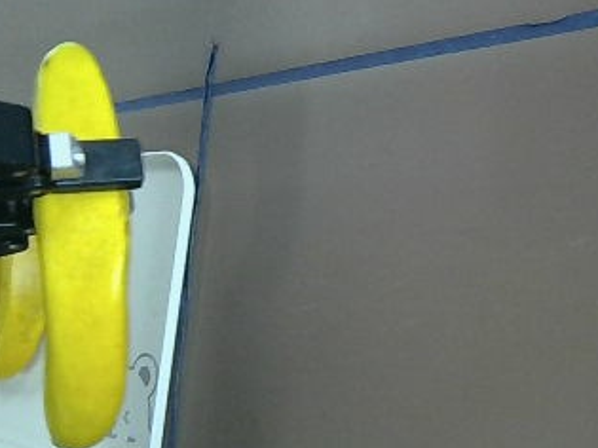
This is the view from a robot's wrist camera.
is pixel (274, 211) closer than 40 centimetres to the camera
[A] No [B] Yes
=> A
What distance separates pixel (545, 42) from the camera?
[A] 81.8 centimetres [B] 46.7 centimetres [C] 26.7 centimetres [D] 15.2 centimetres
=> B
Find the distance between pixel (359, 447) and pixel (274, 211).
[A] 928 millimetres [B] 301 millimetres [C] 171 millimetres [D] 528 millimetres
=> C
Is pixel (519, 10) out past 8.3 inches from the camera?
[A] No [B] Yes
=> B
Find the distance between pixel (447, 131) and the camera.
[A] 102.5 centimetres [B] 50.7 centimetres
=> B
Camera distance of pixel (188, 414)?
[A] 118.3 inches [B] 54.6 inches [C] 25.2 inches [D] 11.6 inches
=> C
